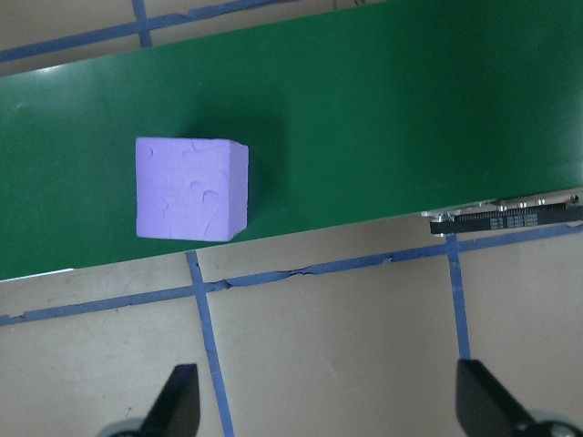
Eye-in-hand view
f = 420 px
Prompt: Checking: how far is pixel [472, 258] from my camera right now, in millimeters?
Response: About 392 mm from the camera.

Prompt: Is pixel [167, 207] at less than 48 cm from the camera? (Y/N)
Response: Y

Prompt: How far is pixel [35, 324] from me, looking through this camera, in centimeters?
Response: Roughly 41.3 cm.

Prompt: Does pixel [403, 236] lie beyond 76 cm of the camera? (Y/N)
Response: N

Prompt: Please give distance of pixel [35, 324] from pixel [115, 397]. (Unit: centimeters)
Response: I'd say 10.7 cm.

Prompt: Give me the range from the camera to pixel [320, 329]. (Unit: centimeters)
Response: I'd say 40.6 cm.

